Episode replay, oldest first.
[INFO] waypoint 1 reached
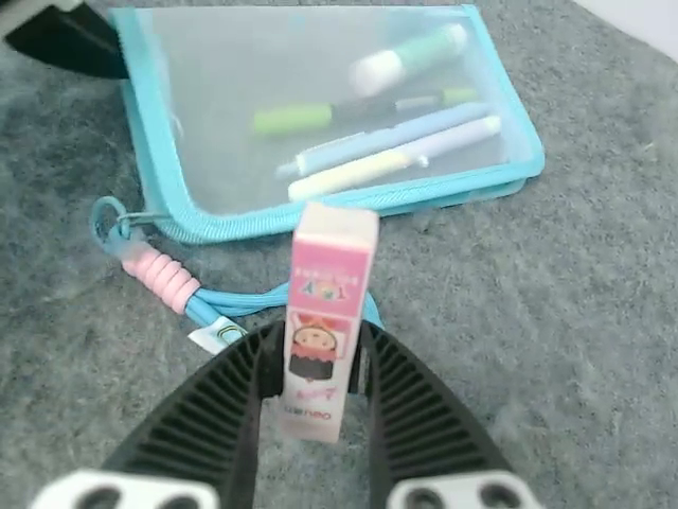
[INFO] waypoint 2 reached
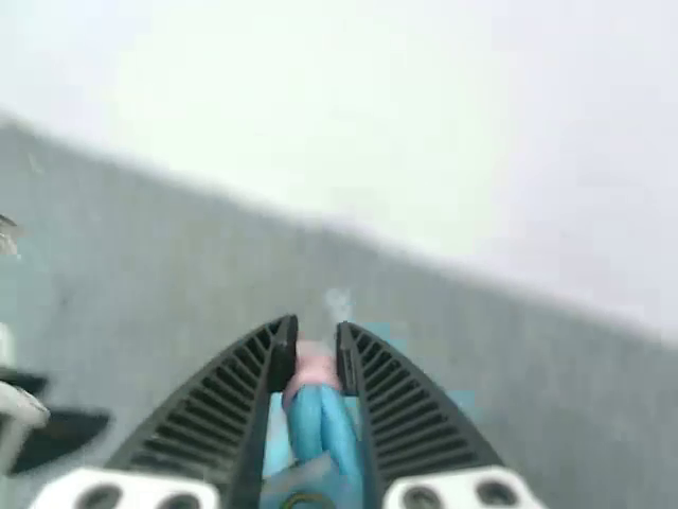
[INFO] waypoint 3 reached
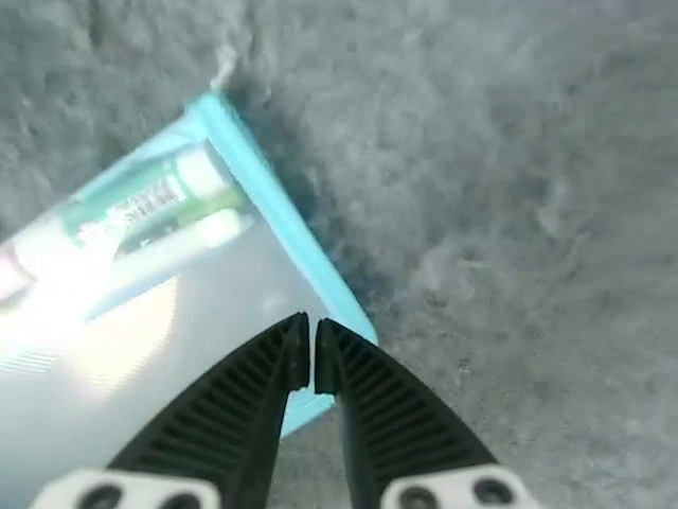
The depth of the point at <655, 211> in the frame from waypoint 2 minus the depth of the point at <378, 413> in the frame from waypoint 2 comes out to 34.0 centimetres.
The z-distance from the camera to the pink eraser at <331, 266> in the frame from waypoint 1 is 10.4 centimetres.
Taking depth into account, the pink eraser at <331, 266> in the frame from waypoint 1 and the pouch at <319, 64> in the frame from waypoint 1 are 20.6 centimetres apart.
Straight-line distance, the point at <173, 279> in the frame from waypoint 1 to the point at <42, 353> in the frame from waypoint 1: 5.2 centimetres.
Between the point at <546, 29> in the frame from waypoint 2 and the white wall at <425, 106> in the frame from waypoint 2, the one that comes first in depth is the point at <546, 29> in the frame from waypoint 2.
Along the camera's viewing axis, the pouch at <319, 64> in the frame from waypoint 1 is 27.6 centimetres out.
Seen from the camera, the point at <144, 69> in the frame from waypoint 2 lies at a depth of 52.0 centimetres.
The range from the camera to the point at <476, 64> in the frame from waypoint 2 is 39.4 centimetres.
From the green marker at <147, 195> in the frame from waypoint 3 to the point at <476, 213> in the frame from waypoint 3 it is 12.9 centimetres.
